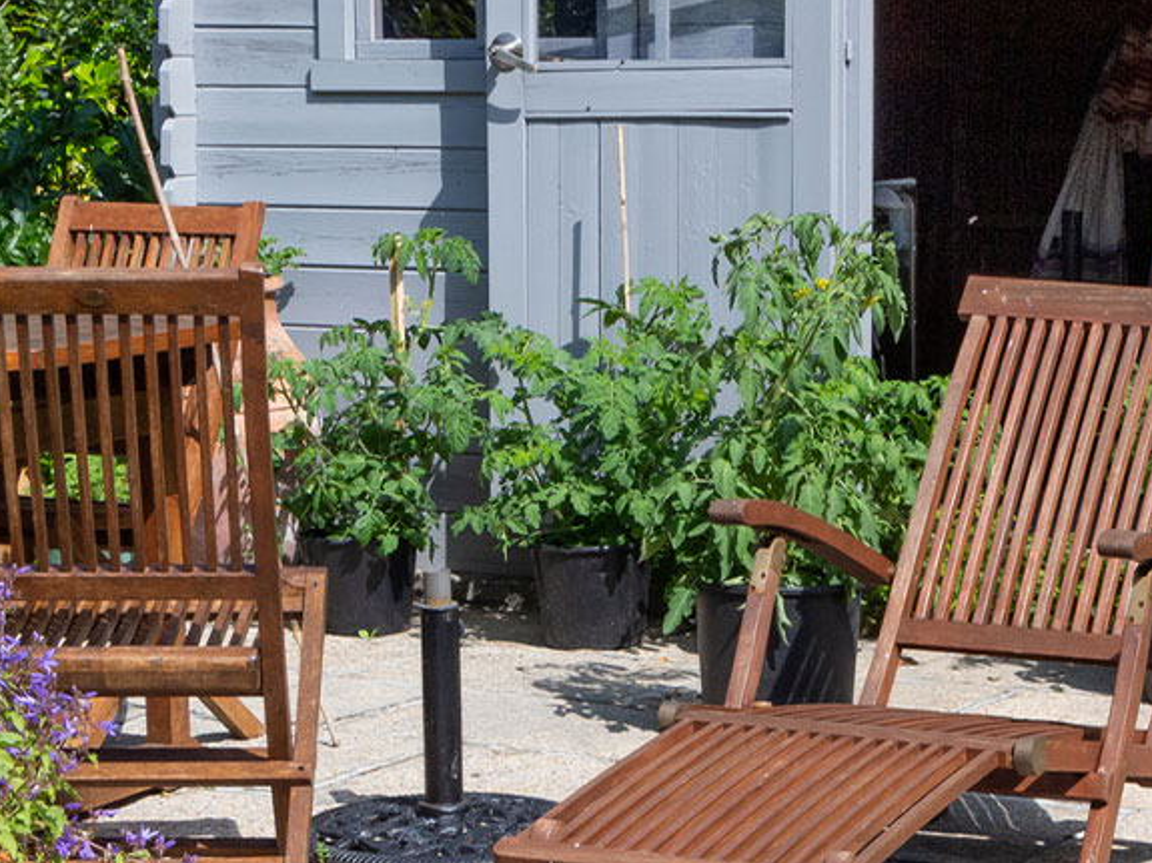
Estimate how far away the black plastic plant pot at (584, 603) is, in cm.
718.8
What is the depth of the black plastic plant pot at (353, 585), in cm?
751.6
